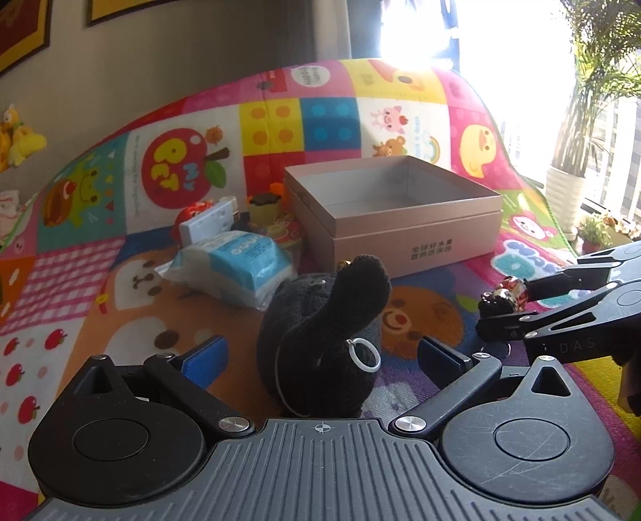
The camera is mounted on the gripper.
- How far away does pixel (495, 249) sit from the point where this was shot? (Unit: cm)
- 30.8cm
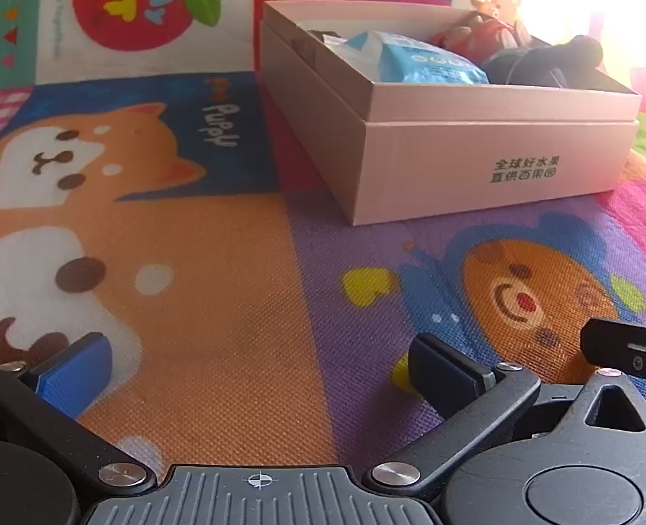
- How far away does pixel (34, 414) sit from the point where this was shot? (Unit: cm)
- 7.1cm
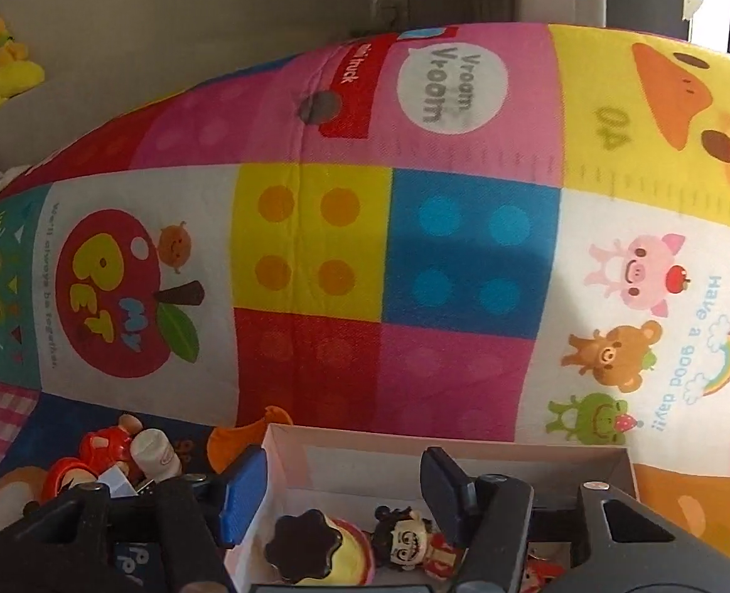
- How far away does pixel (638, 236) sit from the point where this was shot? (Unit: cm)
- 25.1cm
